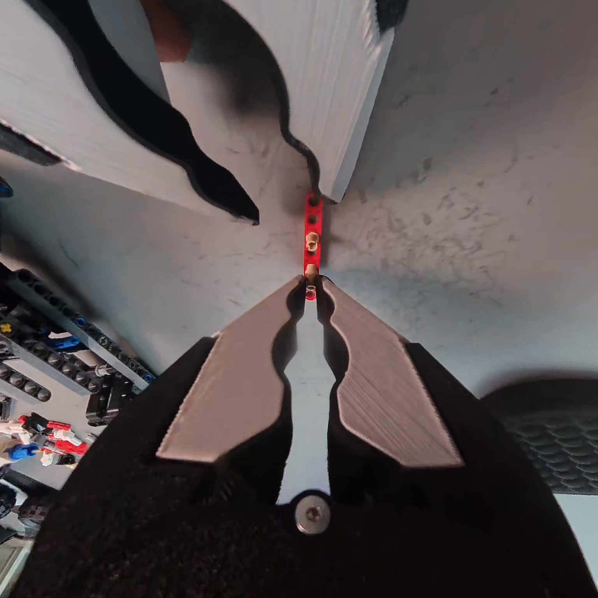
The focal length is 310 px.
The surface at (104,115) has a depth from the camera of 0.065 metres.
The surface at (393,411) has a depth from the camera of 0.072 metres.
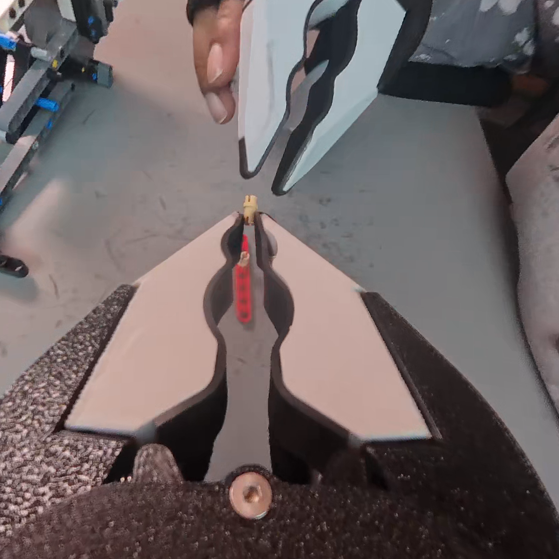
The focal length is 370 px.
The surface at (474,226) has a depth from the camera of 0.287 metres.
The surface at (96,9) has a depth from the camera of 0.203 metres.
